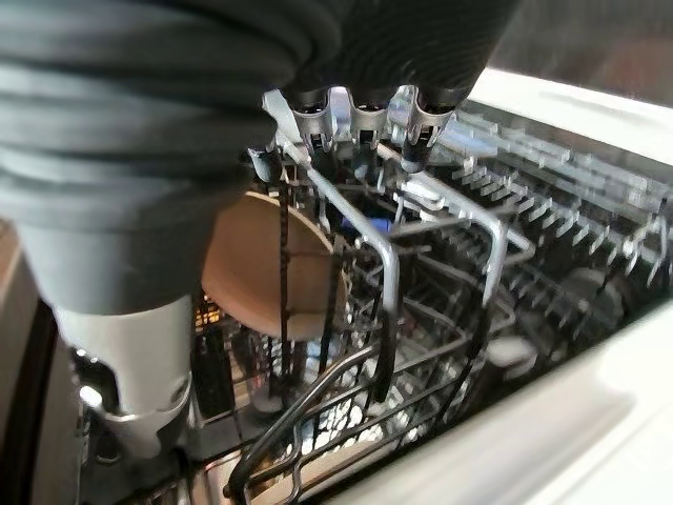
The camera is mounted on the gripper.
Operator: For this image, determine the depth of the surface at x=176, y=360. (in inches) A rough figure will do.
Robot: 3in
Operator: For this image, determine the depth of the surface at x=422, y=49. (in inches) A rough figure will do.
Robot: 3in
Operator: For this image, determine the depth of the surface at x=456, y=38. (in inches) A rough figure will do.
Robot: 3in
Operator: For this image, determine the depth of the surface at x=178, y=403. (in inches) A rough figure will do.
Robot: 4in
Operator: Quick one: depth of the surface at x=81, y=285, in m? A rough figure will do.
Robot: 0.06m
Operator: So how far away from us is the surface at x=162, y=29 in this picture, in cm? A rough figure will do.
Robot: 4cm
